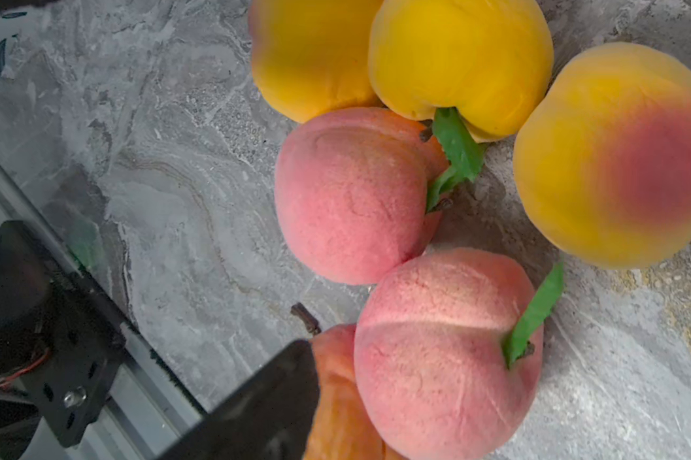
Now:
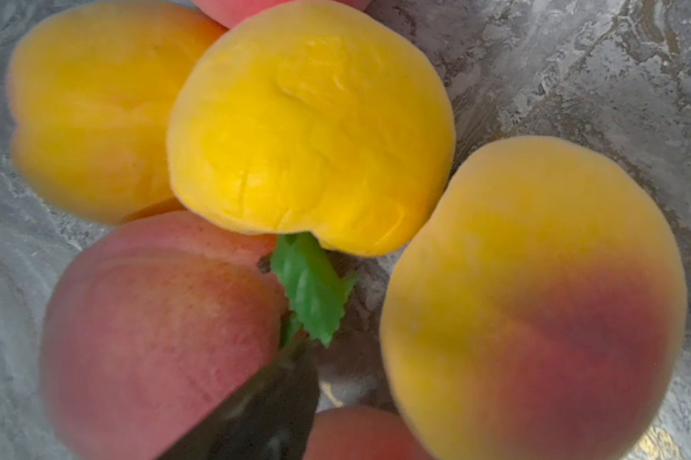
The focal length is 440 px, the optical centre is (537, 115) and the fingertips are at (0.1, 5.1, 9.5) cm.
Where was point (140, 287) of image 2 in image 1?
[345, 143]
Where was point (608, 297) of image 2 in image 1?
[678, 123]
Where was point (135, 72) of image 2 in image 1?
[337, 6]
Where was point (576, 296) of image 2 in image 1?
[655, 120]
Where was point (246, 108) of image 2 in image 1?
[431, 13]
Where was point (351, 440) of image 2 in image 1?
[482, 255]
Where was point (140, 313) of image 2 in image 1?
[349, 157]
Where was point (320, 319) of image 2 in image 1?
[467, 165]
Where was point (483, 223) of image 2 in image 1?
[591, 79]
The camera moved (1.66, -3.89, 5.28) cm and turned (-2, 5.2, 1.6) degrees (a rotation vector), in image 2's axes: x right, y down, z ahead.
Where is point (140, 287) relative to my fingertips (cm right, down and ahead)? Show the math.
Same point in image 1: (345, 143)
Lens distortion: small
With the camera's turn undone = (345, 143) rotated by (2, -5.2, -1.6) degrees = (296, 135)
Shift in x = 296 - 140 = 156 px
Pixels from centre = 296 - 537 = -241 px
Depth = (focal length × move right - pixels from centre × move ahead) / shift = (440 × 1.66 - (-241) × 5.28) / 156 = (730.4 - (-1272.48)) / 156 = 2002.88 / 156 = 12.8 cm
Right of the camera ≈ -11.6 cm
Down from the camera ≈ 4.7 cm
From the fingertips = (right, down, depth) - fingertips = (-11.6, 4.7, 12.8) - (0.1, 5.1, 9.5) = (-11.7, -0.4, 3.3) cm
If I closed now, would that point be between the fingertips? no
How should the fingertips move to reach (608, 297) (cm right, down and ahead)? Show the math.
Same point in image 1: (678, 123)
Lens distortion: small
With the camera's turn undone = (678, 123) rotated by (2, -5.2, -1.6) degrees = (635, 104)
Shift in y = 104 - 297 = -193 px
Pixels from centre = 104 - 115 = -11 px
Depth = (focal length × move down - pixels from centre × move ahead) / shift = (440 × (-3.89) - (-11) × 5.28) / (-193) = (-1711.6 - (-58.08)) / (-193) = -1653.52 / (-193) = 8.6 cm
Right of the camera ≈ 1.4 cm
Down from the camera ≈ 3.3 cm
From the fingertips = (right, down, depth) - fingertips = (1.4, 3.3, 8.6) - (0.1, 5.1, 9.5) = (1.3, -1.8, -0.9) cm
If I closed now, would that point be between the fingertips? no
